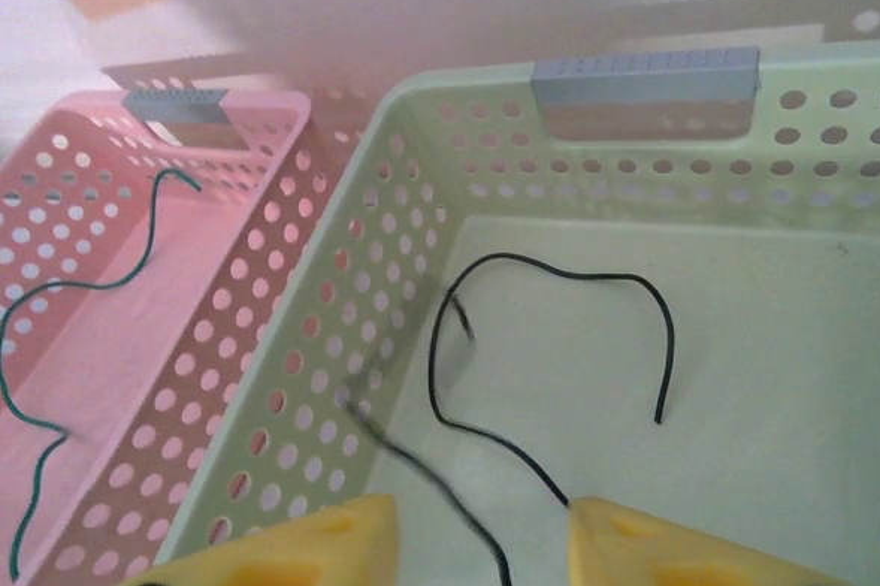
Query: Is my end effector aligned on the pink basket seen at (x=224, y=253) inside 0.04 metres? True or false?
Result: False.
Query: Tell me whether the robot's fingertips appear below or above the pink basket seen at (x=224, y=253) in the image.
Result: Below.
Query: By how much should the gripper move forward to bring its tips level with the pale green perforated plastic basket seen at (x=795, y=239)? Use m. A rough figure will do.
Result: 0.16 metres.
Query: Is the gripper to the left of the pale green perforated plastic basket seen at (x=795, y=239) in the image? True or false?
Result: True.
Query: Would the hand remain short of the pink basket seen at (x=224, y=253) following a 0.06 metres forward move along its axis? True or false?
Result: True.
